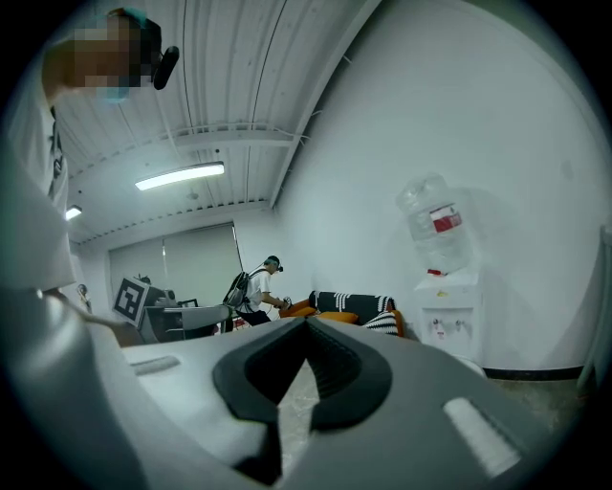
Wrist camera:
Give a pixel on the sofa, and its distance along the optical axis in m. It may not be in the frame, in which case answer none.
(x=349, y=309), 1.46m
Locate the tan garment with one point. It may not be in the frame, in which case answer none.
none
